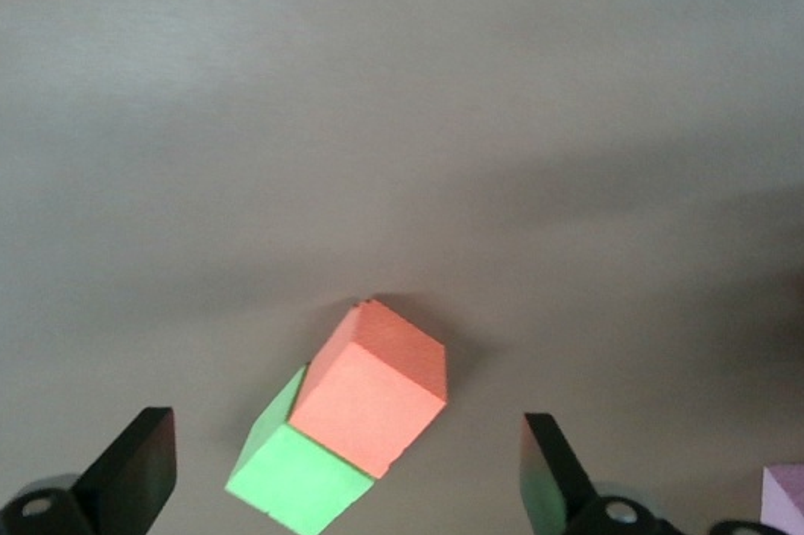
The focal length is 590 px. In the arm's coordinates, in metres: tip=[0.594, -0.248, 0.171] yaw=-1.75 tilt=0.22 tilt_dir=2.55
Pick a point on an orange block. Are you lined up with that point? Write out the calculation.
Orange block: pixel (373, 389)
Going straight down, the gripper lands at: (395, 239)
Error right in the image ≈ -0.008 m
Error up in the image ≈ -0.061 m
Image right, in the arm's axes = (cos(yaw), sin(yaw)) = (cos(-1.75), sin(-1.75)) = (-0.178, -0.984)
Image up, in the arm's axes = (-sin(yaw), cos(yaw)) = (0.984, -0.178)
Move = error right × image right + error up × image up = -0.008 × (-0.178, -0.984) + (-0.061) × (0.984, -0.178) = (-0.059, 0.019) m
New position = tip + move = (0.594, -0.248) + (-0.059, 0.019) = (0.535, -0.229) m
Length of the move = √((-0.059)² + 0.019²) = 0.062 m
Lined up (within 0.02 m)? 0.062 ≥ 0.02, so no
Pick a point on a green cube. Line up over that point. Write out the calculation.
Green cube: pixel (292, 479)
Going straight down, the gripper lands at: (395, 239)
Error right in the image ≈ -0.054 m
Error up in the image ≈ -0.121 m
Image right, in the arm's axes = (cos(yaw), sin(yaw)) = (cos(-1.75), sin(-1.75)) = (-0.178, -0.984)
Image up, in the arm's axes = (-sin(yaw), cos(yaw)) = (0.984, -0.178)
Move = error right × image right + error up × image up = -0.054 × (-0.178, -0.984) + (-0.121) × (0.984, -0.178) = (-0.109, 0.075) m
New position = tip + move = (0.594, -0.248) + (-0.109, 0.075) = (0.485, -0.173) m
Length of the move = √((-0.109)² + 0.075²) = 0.132 m
Lined up before the move (within 0.02 m)? 0.132 ≥ 0.02, so no
